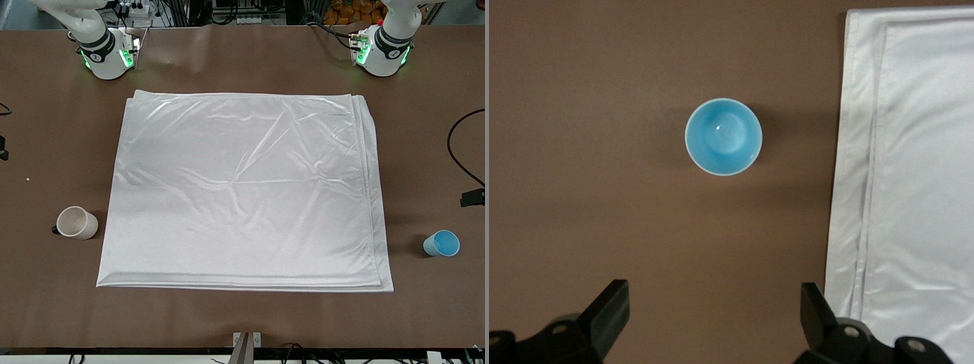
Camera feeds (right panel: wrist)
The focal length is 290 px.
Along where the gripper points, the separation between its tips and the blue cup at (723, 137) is 21.2 cm.
